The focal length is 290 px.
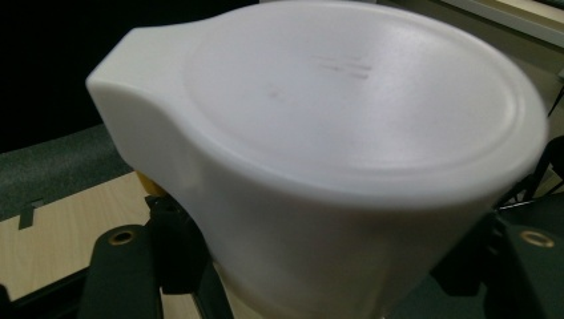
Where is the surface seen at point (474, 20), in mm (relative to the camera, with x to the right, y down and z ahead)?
(809, -583, 1205)

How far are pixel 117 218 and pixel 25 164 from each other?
4.193 feet

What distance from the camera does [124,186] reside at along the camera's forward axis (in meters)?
0.509

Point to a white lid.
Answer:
(346, 112)

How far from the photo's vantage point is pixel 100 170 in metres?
1.345

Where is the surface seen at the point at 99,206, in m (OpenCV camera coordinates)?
(-0.301, 0.079, 0.474)

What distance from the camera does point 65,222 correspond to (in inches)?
17.70

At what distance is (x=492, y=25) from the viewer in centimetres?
115.8

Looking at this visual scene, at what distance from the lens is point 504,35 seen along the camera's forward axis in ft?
3.721

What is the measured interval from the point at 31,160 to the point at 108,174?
38.4 cm

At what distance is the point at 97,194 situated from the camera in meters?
0.489

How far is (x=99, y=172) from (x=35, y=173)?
274mm

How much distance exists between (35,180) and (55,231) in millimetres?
1139

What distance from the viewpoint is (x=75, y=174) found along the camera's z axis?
4.332 feet

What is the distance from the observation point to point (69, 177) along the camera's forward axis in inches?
51.49
